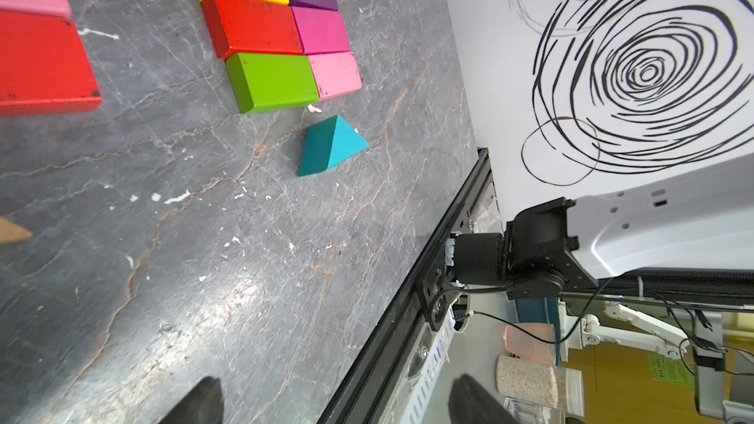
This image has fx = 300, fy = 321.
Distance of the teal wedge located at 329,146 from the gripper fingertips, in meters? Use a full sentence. Distance from the claw tips to the teal wedge located at 329,146 is estimated at 0.15m.
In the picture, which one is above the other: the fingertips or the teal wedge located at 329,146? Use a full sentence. The teal wedge located at 329,146 appears above the fingertips in the picture.
